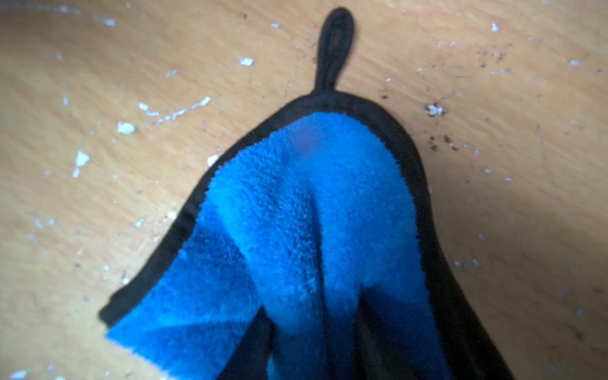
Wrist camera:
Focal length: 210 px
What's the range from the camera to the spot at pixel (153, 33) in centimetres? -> 12.1 cm
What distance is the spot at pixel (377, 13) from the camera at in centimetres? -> 12.6 cm
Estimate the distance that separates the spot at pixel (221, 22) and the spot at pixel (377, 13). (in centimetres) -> 9.1 cm
